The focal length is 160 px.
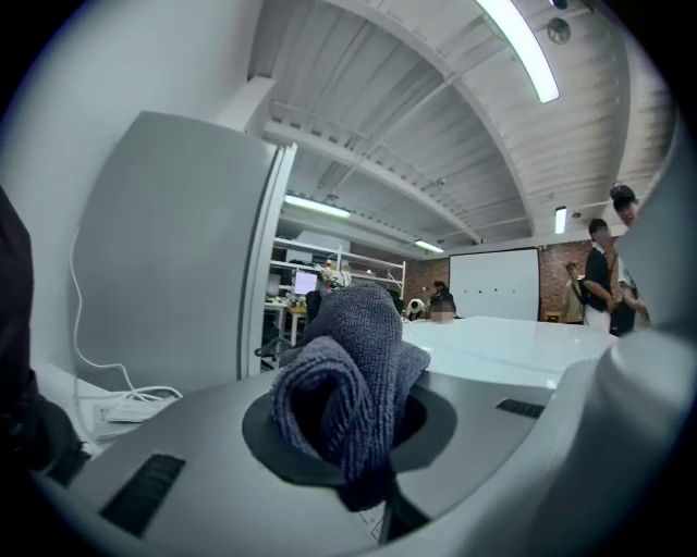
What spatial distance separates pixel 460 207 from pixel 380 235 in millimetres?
2163

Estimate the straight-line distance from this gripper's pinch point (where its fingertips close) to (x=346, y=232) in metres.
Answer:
4.101

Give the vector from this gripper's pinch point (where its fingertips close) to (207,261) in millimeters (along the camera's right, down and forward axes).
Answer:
(-343, -88, 221)

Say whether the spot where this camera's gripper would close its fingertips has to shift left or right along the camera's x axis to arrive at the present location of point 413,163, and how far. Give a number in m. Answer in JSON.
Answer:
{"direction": "right", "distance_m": 0.963}

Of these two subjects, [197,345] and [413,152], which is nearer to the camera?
[197,345]

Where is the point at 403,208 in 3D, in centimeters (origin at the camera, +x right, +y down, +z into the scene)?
(124.3, -146.0, 328.6)

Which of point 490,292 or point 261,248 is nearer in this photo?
point 261,248

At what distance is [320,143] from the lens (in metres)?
1.716

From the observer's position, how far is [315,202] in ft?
8.430

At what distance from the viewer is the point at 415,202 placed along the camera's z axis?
2.996 m

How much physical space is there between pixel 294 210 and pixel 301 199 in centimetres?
103.1

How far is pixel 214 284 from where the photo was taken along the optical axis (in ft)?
1.116

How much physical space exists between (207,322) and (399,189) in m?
2.840

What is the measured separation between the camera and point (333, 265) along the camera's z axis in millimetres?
3410

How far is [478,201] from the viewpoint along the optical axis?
2479mm

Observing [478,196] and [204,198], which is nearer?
[204,198]

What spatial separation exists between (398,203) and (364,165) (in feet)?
4.605

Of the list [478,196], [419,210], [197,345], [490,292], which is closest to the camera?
[197,345]

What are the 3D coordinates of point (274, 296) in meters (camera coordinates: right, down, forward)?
(-1.164, 0.339, 2.579)

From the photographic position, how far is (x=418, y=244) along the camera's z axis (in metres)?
4.117

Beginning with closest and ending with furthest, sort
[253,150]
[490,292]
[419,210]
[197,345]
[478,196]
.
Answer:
[197,345], [253,150], [490,292], [478,196], [419,210]

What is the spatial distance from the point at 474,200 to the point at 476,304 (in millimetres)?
2055

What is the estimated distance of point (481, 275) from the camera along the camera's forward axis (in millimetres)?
1808

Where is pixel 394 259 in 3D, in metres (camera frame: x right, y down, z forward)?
(1.587, -0.536, 5.178)

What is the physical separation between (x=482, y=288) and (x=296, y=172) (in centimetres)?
330.8

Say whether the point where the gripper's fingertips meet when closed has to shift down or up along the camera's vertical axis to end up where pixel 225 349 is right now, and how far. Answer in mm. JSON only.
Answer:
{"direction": "down", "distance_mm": 137}

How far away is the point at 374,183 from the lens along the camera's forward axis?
259.5 centimetres
